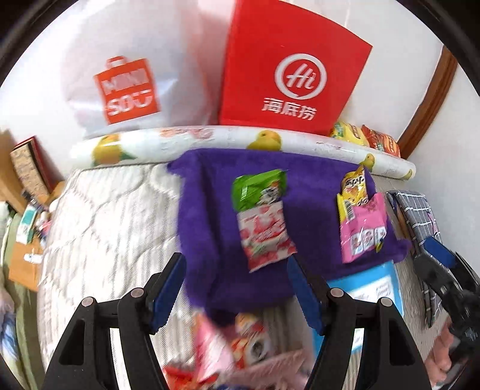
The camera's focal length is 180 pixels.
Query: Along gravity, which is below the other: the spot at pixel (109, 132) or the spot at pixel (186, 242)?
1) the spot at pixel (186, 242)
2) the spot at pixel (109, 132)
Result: 1)
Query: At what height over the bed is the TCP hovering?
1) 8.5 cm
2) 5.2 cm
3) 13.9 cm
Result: 1)
